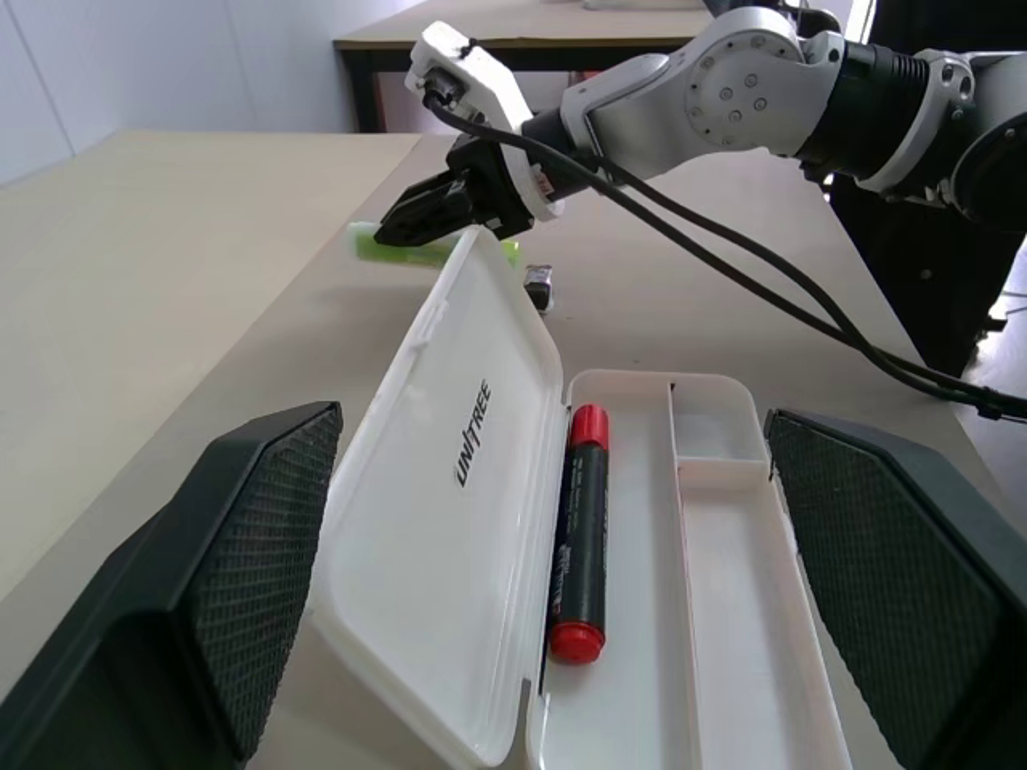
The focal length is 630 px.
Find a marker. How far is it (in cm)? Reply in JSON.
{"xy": [575, 586], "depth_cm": 20.5}
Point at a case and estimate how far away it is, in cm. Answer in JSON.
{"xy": [708, 677], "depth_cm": 19.2}
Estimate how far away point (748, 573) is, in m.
0.22
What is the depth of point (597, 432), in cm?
26.6
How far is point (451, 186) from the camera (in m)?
0.33
